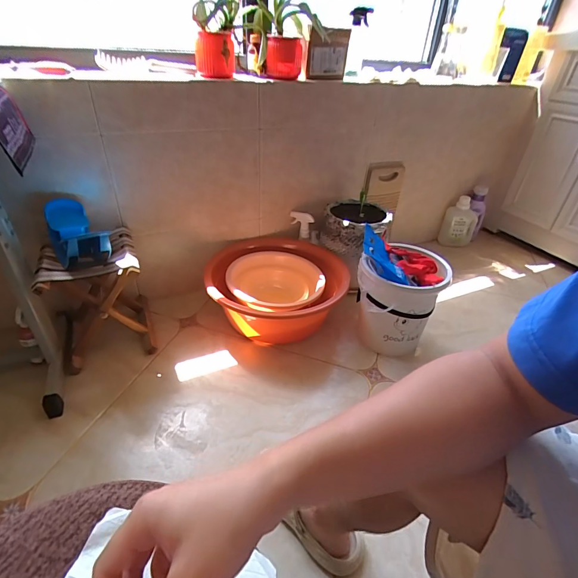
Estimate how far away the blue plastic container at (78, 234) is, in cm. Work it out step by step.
Endpoints: (67, 198), (82, 267)
Actual size ≈ 18.7 cm
Size in the image = √((82 - 67)² + (267 - 198)²) = 71 px
Focal length ≈ 350 px
Depth = focal length · actual size / size in the image = 350 · 18.7 / 71 = 92.2 cm
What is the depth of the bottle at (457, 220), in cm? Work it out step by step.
Endpoints: (468, 195), (452, 246)
Actual size ≈ 26.4 cm
Size in the image = √((468 - 452)² + (246 - 195)²) = 53 px
Depth = focal length · actual size / size in the image = 350 · 26.4 / 53 = 174.3 cm
